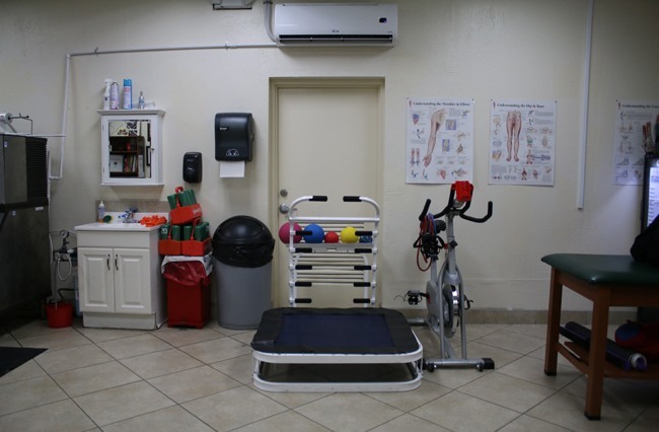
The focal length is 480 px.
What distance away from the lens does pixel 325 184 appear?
180 inches

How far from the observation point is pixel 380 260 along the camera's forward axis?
4520 mm

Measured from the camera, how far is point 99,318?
4.17 meters

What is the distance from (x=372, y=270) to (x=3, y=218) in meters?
2.96

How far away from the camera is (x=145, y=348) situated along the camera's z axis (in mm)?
3713

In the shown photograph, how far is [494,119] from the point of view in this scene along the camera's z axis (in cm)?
434

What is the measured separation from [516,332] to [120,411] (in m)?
3.18

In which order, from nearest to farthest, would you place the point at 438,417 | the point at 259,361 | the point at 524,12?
1. the point at 438,417
2. the point at 259,361
3. the point at 524,12

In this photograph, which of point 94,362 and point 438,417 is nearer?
point 438,417

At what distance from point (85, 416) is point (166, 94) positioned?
284 centimetres

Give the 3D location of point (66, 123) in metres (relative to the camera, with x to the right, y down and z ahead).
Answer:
(-2.44, -0.86, 4.48)

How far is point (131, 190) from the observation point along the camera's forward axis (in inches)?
177

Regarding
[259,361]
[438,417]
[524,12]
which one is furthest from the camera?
[524,12]

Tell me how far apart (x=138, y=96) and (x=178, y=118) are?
1.39 ft

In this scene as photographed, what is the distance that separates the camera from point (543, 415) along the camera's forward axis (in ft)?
8.90

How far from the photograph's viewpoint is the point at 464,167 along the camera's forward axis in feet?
14.3

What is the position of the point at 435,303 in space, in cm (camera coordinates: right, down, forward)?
(79, 65, 361)

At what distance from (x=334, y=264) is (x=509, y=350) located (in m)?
1.54

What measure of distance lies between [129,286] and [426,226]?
251 centimetres

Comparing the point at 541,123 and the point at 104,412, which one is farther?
the point at 541,123

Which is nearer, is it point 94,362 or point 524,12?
point 94,362

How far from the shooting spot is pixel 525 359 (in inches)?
140

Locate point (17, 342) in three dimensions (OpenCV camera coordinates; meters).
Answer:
(-2.47, 1.00, 3.83)
